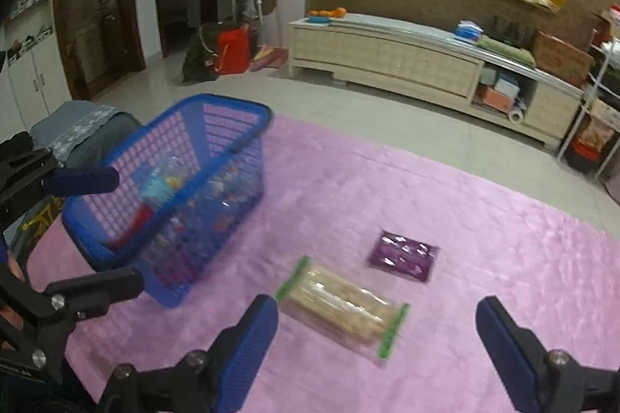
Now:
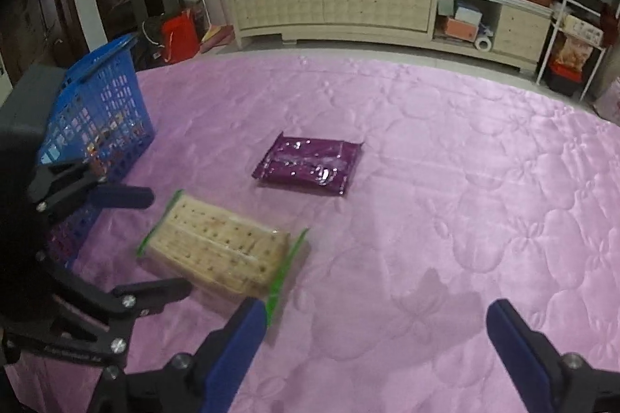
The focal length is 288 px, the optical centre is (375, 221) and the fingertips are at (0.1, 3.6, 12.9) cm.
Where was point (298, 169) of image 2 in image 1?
[398, 261]
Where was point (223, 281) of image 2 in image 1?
[357, 329]
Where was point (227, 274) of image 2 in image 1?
[359, 326]
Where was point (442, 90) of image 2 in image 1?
[487, 204]
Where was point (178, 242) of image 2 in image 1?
[318, 299]
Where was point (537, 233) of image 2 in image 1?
[532, 318]
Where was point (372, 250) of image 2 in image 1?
[441, 319]
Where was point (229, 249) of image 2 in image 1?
[359, 310]
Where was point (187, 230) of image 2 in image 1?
[325, 292]
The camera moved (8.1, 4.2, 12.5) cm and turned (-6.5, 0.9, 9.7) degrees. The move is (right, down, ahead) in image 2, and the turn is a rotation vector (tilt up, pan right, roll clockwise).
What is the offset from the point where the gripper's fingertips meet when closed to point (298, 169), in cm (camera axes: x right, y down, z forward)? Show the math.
In image 1: (398, 261)
Lens distortion: small
With the camera's turn undone = (398, 261) rotated by (6.5, -0.9, -9.7) degrees = (397, 224)
Shift in x = 397 - 298 = 99 px
Pixels from centre = 397 - 375 = 22 px
Depth = (focal length * move right - pixels from centre * move ahead) / shift = (288 * 8.1 - 22 * 12.5) / 99 = (2332.8 - 275) / 99 = 2057.8 / 99 = 20.8 cm
Right of the camera ~ -5.8 cm
Down from the camera ~ -3.9 cm
Offset = (right, down, depth) - fingertips = (-5.8, -3.9, 20.8) - (0.1, 3.6, 12.9) = (-5.9, -7.5, 7.9) cm
Between the fingers? no
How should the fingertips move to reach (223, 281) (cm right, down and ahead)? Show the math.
In image 1: (357, 329)
Lens distortion: too large to triangulate
Depth ~ 14.9 cm
Right of the camera ~ -8.9 cm
Down from the camera ~ 3.5 cm
Offset = (right, down, depth) - fingertips = (-8.9, 3.5, 14.9) - (0.1, 3.6, 12.9) = (-9.0, -0.1, 2.0) cm
Between the fingers? no
